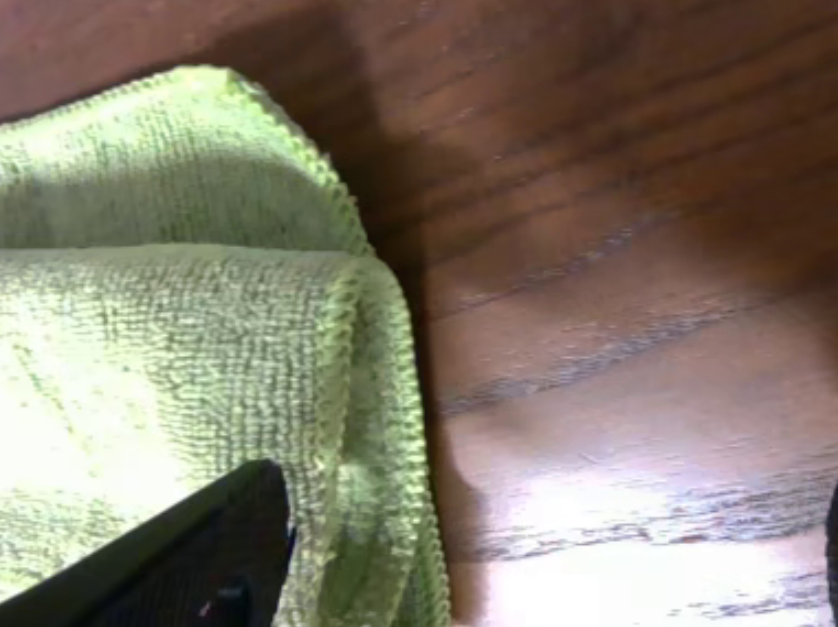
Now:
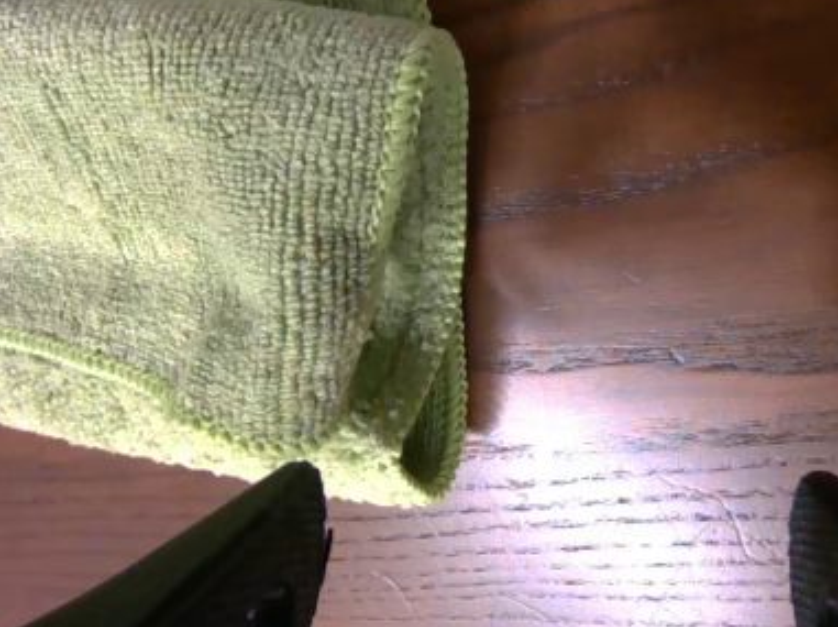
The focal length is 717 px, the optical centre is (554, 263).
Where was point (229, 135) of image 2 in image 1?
[177, 385]
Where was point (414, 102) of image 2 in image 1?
[343, 335]
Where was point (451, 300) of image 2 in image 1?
[418, 499]
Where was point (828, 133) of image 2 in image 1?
[753, 301]
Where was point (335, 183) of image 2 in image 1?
[275, 423]
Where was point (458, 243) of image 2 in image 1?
[418, 442]
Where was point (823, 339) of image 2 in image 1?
[788, 502]
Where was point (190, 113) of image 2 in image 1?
[141, 365]
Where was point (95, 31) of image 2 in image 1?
[56, 295]
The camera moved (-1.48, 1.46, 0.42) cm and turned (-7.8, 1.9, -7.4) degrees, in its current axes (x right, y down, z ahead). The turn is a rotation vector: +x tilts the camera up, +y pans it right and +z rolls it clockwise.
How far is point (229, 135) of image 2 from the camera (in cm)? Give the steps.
Same point in image 1: (177, 385)
Lens distortion: small
Without the rotation = (177, 385) rotated by (7.8, -1.9, 7.4) degrees = (143, 237)
Parallax in y = 237 − 135 = 102 px
Pixels from centre = 237 − 263 = -26 px
Depth = (focal length × move down − pixels from centre × move ahead) ÷ parallax = (717 × 1.46 − (-26) × 0.42) ÷ 102 = (1046.82 − (-10.92)) ÷ 102 = 1057.74 ÷ 102 = 10.4 cm
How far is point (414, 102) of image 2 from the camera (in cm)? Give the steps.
Same point in image 1: (343, 335)
Lens distortion: small
Without the rotation = (343, 335) rotated by (7.8, -1.9, 7.4) degrees = (316, 208)
Parallax in y = 208 − 102 = 106 px
Pixels from centre = 208 − 263 = -55 px
Depth = (focal length × move down − pixels from centre × move ahead) ÷ parallax = (717 × 1.46 − (-55) × 0.42) ÷ 106 = (1046.82 − (-23.1)) ÷ 106 = 1069.92 ÷ 106 = 10.1 cm
